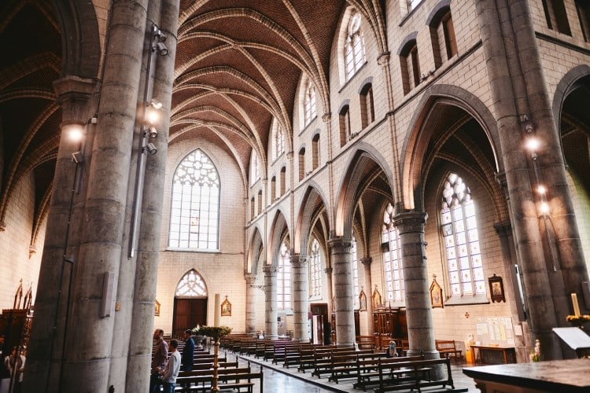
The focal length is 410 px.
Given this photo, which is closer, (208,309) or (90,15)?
(90,15)

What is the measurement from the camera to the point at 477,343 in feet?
50.2

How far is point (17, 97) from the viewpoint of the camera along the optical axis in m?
12.9

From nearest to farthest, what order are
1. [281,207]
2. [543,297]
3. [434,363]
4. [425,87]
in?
[543,297], [434,363], [425,87], [281,207]

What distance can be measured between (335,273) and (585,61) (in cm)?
1001

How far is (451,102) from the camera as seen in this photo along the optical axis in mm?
10648

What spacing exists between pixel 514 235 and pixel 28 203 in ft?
63.8

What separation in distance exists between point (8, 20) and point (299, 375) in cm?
1189

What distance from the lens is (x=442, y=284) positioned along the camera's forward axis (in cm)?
1730

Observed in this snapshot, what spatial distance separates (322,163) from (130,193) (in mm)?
12047

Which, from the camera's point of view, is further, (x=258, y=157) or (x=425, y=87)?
(x=258, y=157)

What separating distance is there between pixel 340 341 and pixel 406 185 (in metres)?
6.49

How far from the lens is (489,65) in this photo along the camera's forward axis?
8586mm

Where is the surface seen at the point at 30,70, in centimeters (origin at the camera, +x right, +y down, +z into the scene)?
(-757, -361, 1179)

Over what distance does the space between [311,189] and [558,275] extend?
1253 cm

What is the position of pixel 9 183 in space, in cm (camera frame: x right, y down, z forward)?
(-1062, -48, 1530)

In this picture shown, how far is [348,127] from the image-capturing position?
16.3m

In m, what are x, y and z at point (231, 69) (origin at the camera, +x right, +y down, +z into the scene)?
(-3.27, -6.56, 21.27)

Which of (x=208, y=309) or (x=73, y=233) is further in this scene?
(x=208, y=309)

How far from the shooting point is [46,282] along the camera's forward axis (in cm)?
576

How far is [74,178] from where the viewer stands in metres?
6.25

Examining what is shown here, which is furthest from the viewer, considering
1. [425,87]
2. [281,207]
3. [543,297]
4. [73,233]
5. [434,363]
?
[281,207]

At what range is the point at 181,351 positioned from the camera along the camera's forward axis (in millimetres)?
15445
